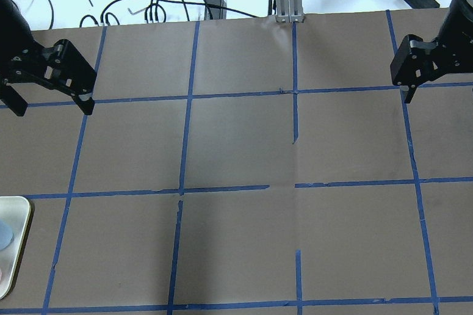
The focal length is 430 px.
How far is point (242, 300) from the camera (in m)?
0.79
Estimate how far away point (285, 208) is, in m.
0.86
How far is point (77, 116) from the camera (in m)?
0.99
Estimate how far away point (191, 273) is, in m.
0.82
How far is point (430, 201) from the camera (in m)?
0.86
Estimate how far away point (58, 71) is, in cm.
48.4
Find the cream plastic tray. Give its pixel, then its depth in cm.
(15, 210), 89.6 cm
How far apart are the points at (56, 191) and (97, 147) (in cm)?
12.8
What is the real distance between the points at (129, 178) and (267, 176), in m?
0.30
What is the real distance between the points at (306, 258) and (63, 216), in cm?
51.1
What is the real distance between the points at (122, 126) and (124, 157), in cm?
8.1
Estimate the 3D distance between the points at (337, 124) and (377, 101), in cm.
10.7
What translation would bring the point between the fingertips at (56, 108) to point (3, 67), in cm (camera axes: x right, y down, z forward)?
-1.2, -2.8, -8.2
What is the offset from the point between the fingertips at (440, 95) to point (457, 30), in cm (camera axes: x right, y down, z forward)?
-3.5, -3.1, -14.3
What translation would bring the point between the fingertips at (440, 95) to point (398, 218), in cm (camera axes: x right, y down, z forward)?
1.8, 17.9, 28.3
